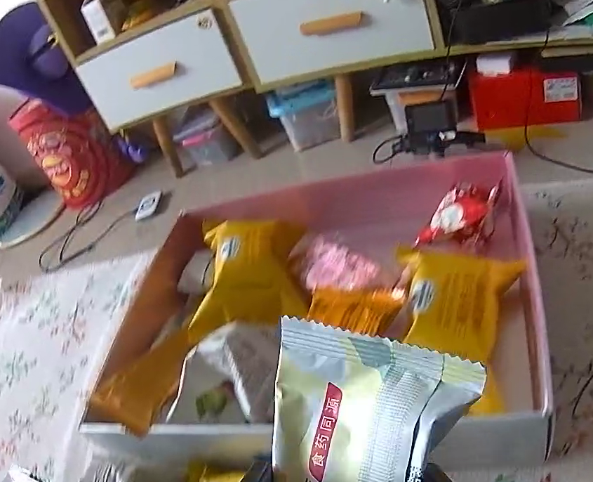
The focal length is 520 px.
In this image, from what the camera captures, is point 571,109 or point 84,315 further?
point 571,109

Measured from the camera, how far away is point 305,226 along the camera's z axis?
0.381 meters

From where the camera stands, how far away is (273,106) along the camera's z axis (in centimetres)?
115.1

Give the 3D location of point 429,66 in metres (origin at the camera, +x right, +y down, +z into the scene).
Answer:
(0.258, -0.364, 1.000)

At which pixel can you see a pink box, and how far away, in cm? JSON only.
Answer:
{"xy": [523, 247], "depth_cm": 26.4}

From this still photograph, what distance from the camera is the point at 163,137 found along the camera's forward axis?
1.242m

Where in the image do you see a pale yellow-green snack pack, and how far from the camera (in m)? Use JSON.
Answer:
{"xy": [356, 451], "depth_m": 0.118}

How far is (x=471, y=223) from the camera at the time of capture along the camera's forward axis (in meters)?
0.287

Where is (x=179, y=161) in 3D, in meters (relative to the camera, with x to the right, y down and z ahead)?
(-0.297, -0.207, 1.301)

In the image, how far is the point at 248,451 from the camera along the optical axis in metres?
0.234

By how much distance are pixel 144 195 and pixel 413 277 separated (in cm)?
114.7

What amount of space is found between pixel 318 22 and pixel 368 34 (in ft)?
0.314

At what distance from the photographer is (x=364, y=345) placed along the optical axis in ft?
0.420

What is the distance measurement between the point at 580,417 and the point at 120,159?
1383 millimetres

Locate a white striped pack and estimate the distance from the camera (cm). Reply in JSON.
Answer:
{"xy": [107, 479], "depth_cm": 23.5}

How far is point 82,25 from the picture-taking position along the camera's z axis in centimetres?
108.4

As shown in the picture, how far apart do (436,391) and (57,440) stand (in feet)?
1.053

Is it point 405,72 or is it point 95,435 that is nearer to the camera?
point 95,435

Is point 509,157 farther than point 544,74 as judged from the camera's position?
No

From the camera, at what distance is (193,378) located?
26.0 centimetres
